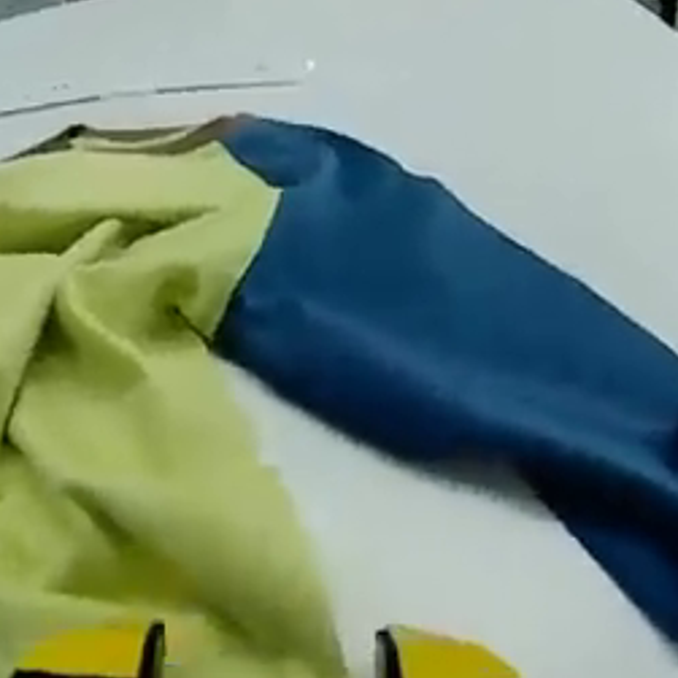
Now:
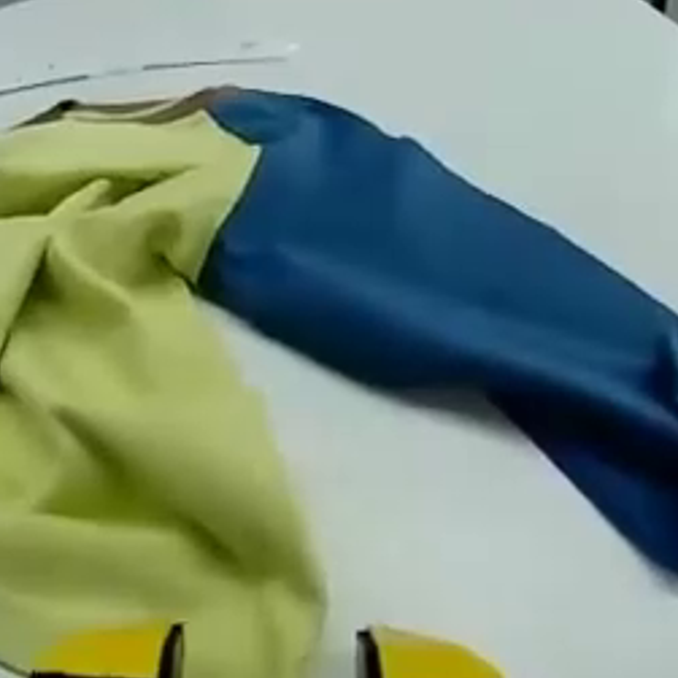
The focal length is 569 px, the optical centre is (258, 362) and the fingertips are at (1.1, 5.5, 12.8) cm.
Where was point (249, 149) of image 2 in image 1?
[269, 192]
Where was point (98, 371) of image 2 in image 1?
[112, 436]
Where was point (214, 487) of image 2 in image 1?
[233, 566]
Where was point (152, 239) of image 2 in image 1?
[166, 292]
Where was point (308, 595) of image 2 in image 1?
[328, 676]
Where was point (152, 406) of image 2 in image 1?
[169, 477]
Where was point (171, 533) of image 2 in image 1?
[188, 616]
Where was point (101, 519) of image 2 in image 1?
[116, 601]
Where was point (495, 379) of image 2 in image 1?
[520, 451]
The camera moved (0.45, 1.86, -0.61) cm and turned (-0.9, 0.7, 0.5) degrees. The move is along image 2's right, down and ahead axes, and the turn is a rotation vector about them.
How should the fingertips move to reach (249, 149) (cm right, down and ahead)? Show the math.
In image 1: (269, 192)
Lens distortion: too large to triangulate
Depth by eye: about 27.3 cm
Right of the camera: about -0.5 cm
Down from the camera: about -10.8 cm
Offset = (right, down, depth) - fingertips = (-0.5, -10.8, 27.3) - (1.1, 5.5, 12.8) = (-1.6, -16.3, 14.5) cm
Would closing now pinch that exact spot? no
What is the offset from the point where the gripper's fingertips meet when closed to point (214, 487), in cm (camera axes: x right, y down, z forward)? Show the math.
In image 1: (233, 566)
Lens distortion: too large to triangulate
Depth by eye: about 14.1 cm
Right of the camera = (x - centre x) * depth / focal length = (214 - 258) * 14.1 / 569 = -1.1 cm
Down from the camera = (y - centre y) * depth / focal length = (487 - 362) * 14.1 / 569 = 3.1 cm
Offset = (right, down, depth) - fingertips = (-1.1, 3.1, 14.1) - (1.1, 5.5, 12.8) = (-2.2, -2.4, 1.3) cm
Would closing now pinch that exact spot? no
